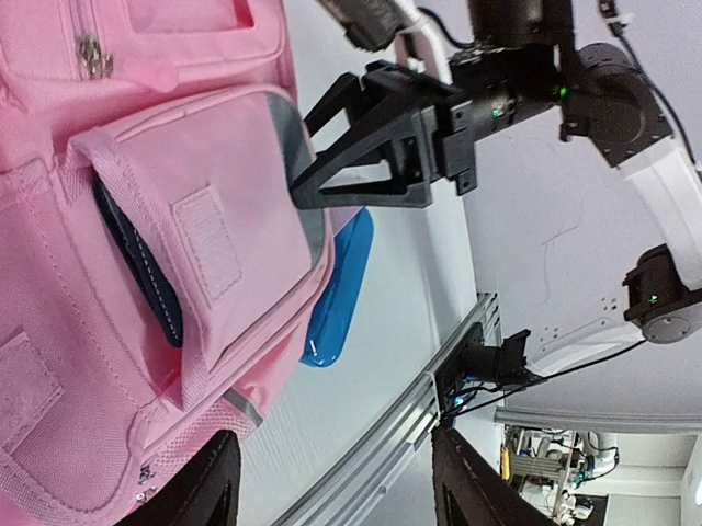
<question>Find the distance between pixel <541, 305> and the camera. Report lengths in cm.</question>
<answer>67.3 cm, roughly.</answer>
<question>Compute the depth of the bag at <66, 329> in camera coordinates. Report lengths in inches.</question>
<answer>Approximately 4.1 in.</answer>
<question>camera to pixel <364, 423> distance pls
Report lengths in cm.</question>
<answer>Maybe 40.7 cm.</answer>
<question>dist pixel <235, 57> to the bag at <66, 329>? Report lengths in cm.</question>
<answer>~14.1 cm</answer>
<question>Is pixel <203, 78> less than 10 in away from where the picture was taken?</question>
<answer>yes</answer>
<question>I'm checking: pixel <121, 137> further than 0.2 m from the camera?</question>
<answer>no</answer>
